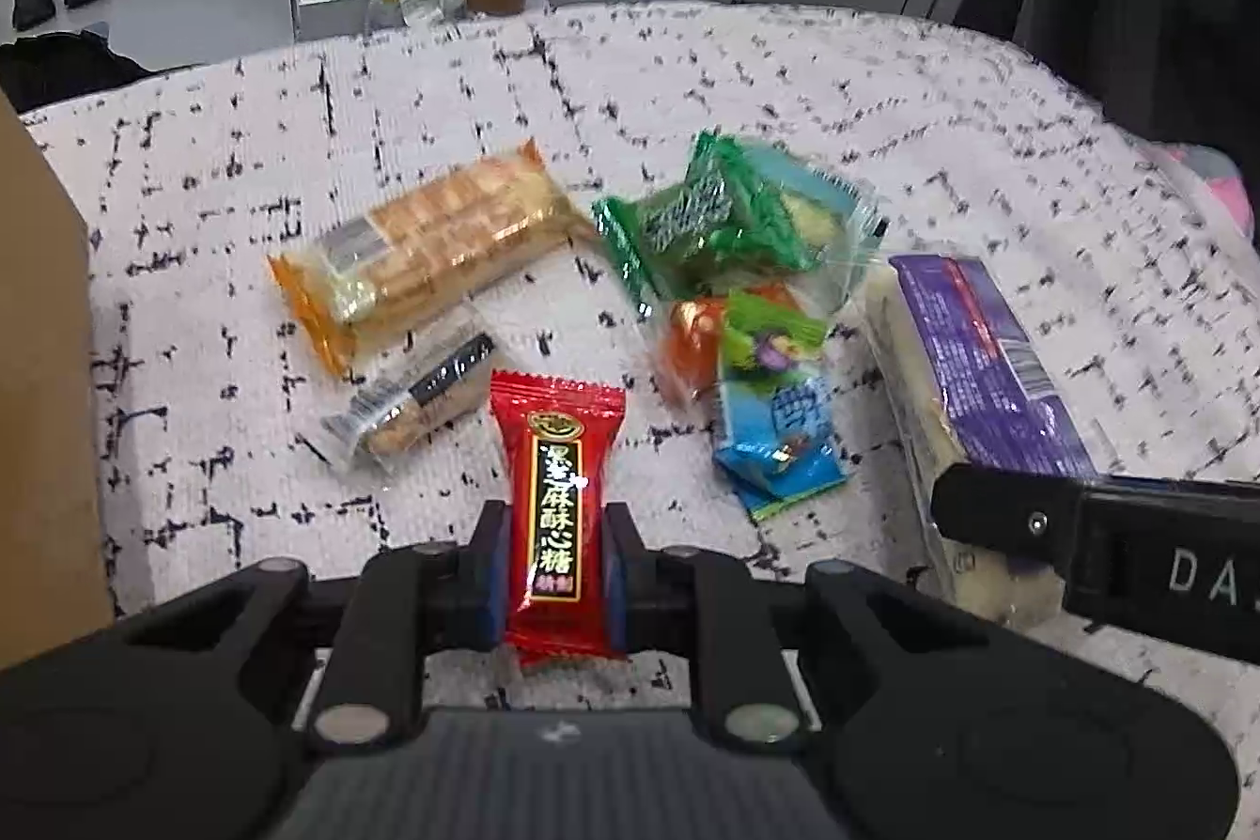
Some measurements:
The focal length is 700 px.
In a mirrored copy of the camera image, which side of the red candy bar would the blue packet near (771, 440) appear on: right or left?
left
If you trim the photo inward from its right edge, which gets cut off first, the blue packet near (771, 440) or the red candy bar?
the blue packet
